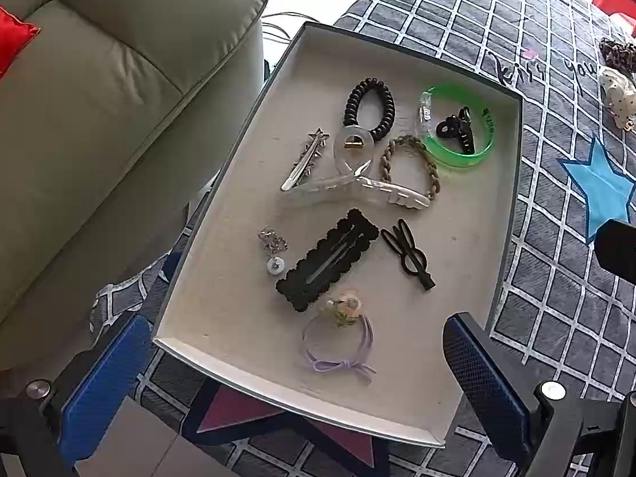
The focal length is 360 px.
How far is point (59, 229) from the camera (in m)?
0.46
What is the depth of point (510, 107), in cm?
26.9
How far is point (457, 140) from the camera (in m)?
0.28
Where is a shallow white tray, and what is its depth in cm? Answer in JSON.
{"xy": [229, 314], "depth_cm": 24.6}
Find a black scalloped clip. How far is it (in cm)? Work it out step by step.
Position in the image: (328, 260)
Edge pixels: (287, 300), (368, 221)
Size in the image = sqrt((368 - 287)^2 + (300 - 221)^2) = 113 px
Real size ≈ 8.1 cm
Distance = focal length * real size / size in the image = 360 * 8.1 / 113 = 25.8 cm
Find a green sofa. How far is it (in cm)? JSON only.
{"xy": [63, 119], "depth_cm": 41.8}
